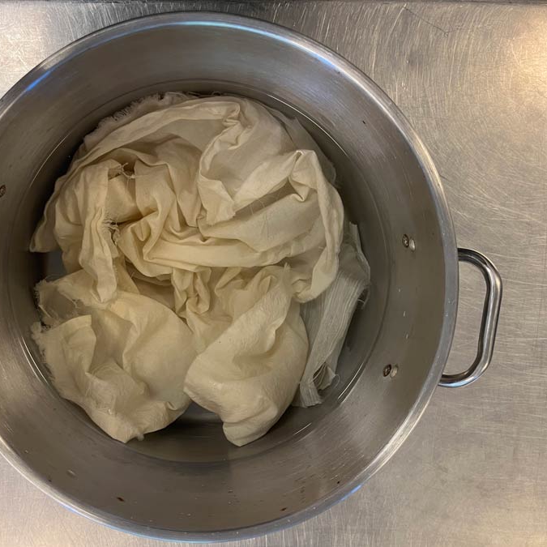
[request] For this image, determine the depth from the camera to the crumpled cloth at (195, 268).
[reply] Depth: 67.9 centimetres.
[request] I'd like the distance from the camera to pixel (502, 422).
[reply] I'd say 73.4 centimetres.
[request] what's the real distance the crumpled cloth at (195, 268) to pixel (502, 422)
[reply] ~31.8 centimetres
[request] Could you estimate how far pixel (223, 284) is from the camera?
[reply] That's 69.5 centimetres.
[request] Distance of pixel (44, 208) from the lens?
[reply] Its depth is about 69.2 centimetres.
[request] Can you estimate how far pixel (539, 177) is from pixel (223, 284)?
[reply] Best guess: 30.5 centimetres.
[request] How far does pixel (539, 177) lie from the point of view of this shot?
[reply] Depth: 72.8 centimetres.
